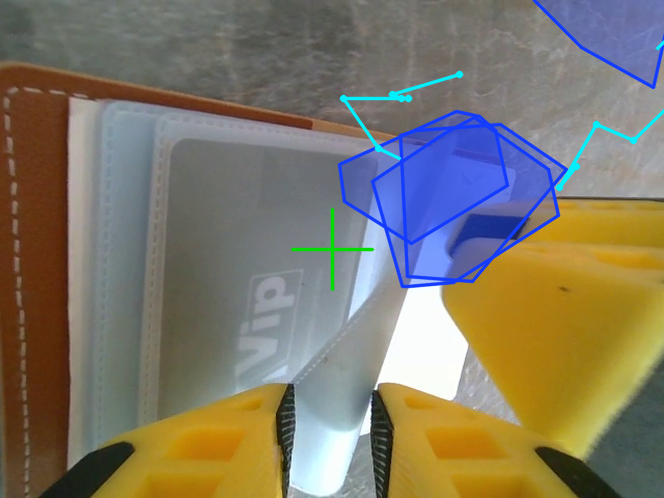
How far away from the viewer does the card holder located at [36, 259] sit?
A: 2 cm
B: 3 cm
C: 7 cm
C
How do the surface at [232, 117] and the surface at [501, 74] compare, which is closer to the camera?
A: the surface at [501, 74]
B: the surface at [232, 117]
B
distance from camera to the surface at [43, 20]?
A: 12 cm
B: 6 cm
B
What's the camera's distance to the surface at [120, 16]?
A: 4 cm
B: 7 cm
B
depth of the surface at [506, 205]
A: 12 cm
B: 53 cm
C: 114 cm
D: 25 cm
A
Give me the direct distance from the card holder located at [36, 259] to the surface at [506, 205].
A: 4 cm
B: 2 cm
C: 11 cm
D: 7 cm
C
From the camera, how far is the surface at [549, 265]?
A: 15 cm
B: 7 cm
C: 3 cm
B
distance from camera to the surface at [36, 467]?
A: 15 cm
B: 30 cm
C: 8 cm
C
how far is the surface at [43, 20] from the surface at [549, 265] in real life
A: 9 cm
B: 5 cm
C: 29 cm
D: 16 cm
A
